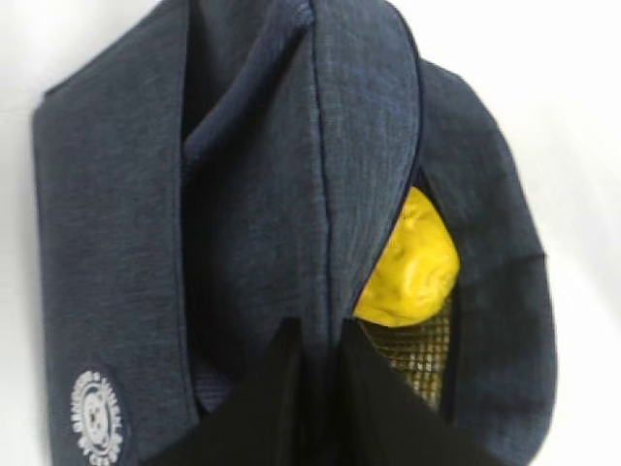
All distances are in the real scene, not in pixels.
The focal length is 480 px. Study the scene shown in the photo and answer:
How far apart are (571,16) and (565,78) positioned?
0.078m

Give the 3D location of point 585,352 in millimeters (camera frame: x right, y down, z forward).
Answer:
(238, 118, 416)

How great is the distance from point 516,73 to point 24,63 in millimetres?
395

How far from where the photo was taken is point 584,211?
0.448 meters

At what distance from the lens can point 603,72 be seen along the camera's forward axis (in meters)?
0.503

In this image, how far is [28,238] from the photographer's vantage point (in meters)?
0.252

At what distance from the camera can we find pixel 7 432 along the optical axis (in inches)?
9.30

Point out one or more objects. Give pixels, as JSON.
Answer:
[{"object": "white round logo", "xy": [97, 427]}]

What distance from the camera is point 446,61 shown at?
409 mm

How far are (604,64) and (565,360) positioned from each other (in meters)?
0.314

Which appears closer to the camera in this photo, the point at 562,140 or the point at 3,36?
the point at 3,36

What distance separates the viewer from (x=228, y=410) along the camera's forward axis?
0.076 m

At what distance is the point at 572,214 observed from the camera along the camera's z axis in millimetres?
440

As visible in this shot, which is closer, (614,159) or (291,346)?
(291,346)

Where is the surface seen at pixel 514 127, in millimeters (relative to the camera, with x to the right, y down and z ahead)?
(183, -80, 429)

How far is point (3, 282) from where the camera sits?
9.75 inches

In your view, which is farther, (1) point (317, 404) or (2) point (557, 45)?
(2) point (557, 45)

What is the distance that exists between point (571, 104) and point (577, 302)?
0.630ft
